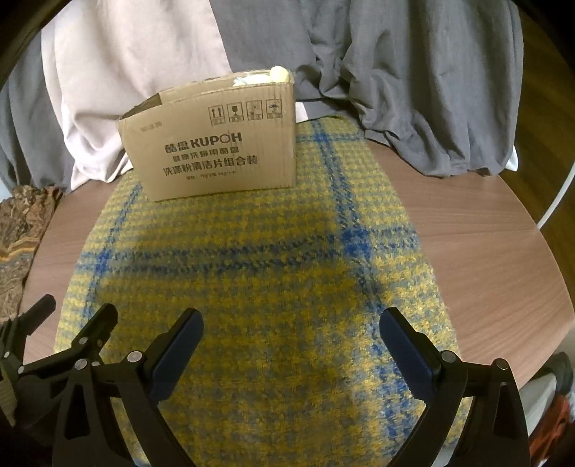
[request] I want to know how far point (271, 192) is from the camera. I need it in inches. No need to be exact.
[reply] 12 in.
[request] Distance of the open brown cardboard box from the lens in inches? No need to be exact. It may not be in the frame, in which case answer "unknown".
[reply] 9 in.
